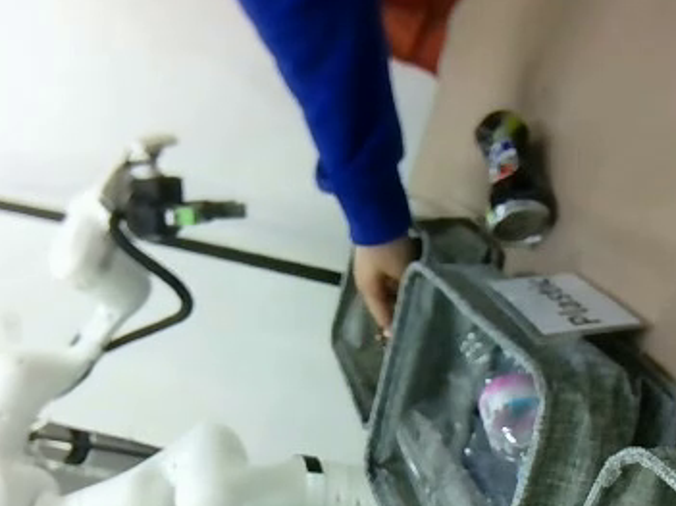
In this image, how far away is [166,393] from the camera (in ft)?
5.985

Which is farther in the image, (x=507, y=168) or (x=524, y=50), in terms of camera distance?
(x=524, y=50)

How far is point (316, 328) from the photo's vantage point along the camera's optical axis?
1.663 metres

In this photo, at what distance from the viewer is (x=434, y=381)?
650 mm

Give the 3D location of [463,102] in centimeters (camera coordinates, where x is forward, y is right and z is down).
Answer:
(90.4, 16.1, -20.0)

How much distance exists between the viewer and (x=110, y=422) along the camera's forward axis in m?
1.920

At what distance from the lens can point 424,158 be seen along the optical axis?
40.27 inches

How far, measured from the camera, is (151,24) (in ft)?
4.266

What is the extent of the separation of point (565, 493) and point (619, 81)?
0.344 m

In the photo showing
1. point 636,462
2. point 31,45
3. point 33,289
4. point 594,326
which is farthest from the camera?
point 33,289

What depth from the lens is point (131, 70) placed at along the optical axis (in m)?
1.331

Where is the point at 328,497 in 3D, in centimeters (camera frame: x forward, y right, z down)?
(100.9, -1.8, 36.4)

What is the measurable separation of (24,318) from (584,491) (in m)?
1.561

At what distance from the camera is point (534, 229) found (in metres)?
0.603

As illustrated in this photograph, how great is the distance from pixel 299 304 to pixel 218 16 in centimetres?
67.3

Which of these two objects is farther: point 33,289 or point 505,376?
point 33,289

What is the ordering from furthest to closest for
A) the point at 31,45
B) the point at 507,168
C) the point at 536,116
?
the point at 31,45 > the point at 536,116 > the point at 507,168

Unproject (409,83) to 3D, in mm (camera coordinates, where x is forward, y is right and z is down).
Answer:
(1428, 143, -353)

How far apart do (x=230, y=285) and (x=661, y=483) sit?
4.388 feet

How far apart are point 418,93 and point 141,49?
56.8 centimetres

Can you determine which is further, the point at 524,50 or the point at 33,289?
the point at 33,289

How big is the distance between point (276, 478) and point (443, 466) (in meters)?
0.486

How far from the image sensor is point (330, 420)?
1874 millimetres
